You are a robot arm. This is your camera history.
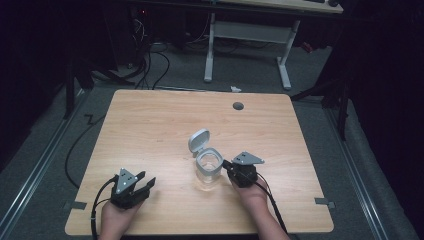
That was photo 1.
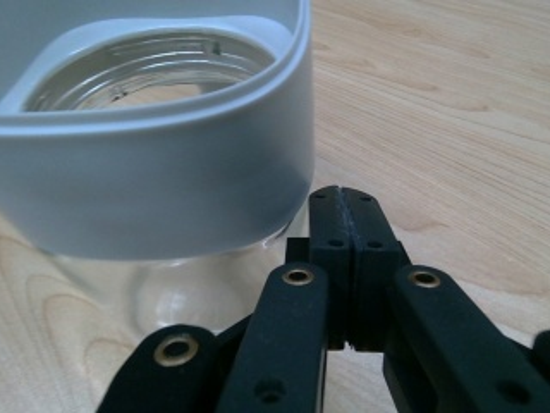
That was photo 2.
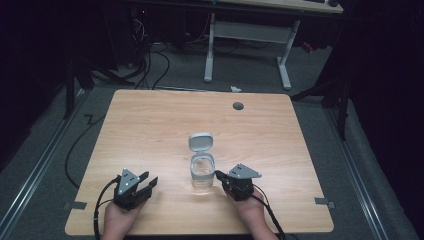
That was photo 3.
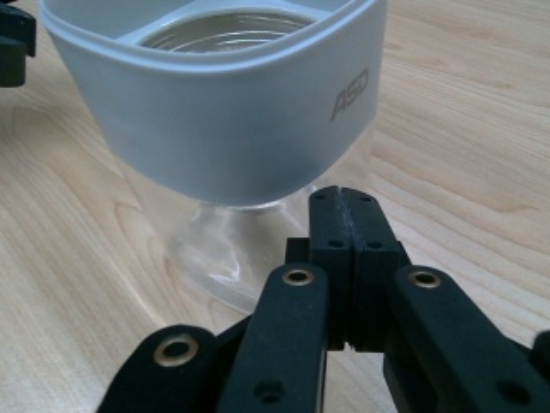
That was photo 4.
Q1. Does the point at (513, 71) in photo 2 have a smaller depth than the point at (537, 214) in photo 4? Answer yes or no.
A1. No

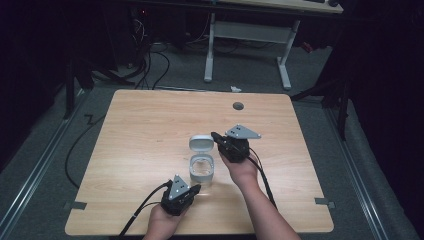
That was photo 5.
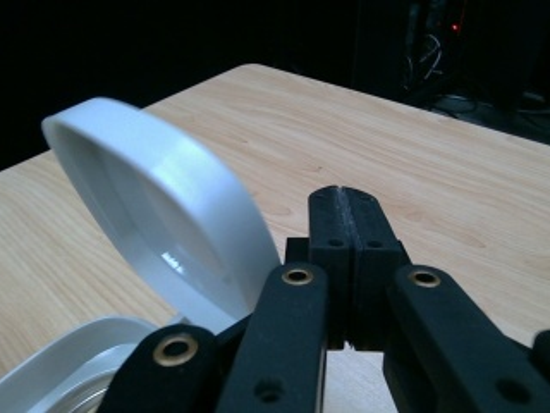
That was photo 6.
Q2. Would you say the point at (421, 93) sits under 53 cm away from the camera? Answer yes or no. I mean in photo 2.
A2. Yes

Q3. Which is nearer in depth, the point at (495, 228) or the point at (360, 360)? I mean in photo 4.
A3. point at (360, 360)

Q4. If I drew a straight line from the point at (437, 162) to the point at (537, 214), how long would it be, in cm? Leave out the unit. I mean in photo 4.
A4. 5.2

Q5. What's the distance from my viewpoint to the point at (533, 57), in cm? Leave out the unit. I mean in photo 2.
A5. 24.2

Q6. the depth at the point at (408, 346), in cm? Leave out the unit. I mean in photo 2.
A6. 6.6

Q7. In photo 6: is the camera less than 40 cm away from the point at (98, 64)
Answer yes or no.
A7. No

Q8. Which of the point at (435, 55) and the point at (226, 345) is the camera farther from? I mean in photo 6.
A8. point at (435, 55)

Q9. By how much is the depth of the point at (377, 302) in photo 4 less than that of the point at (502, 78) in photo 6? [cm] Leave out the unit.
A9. 162.7

